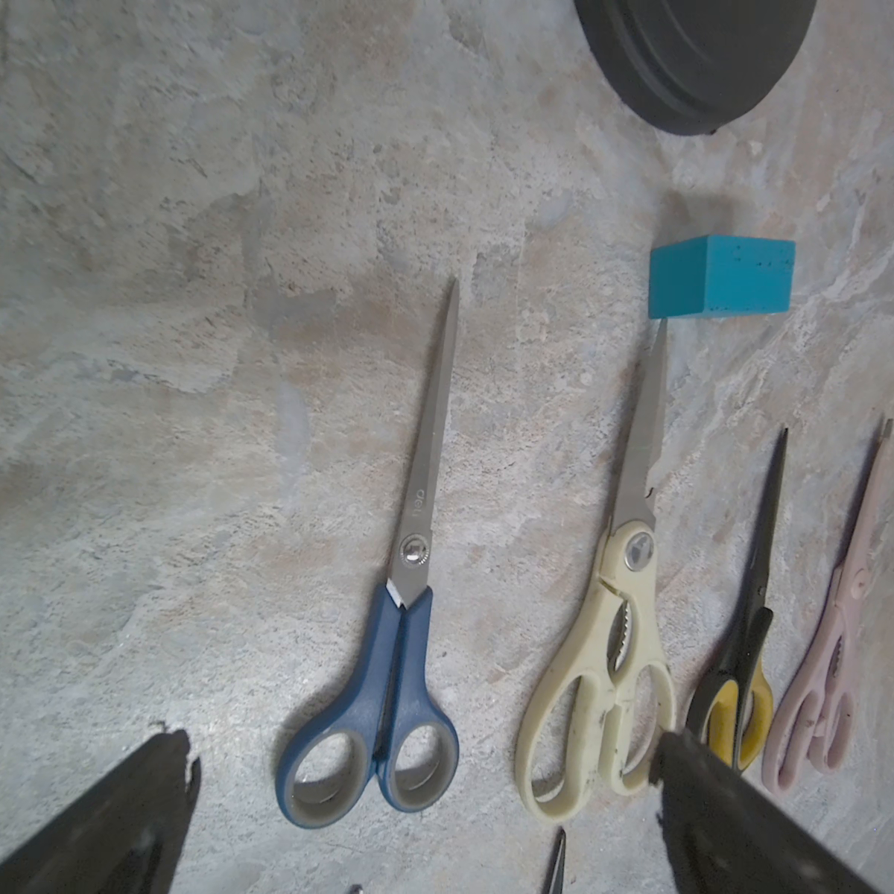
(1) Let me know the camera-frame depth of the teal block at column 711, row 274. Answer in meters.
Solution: approximately 0.175m
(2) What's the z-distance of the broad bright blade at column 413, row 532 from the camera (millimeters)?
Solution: approximately 165mm
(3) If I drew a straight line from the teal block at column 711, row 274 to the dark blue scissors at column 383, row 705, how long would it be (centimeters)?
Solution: approximately 18.0cm
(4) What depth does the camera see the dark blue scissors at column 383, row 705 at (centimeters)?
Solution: approximately 17.0cm
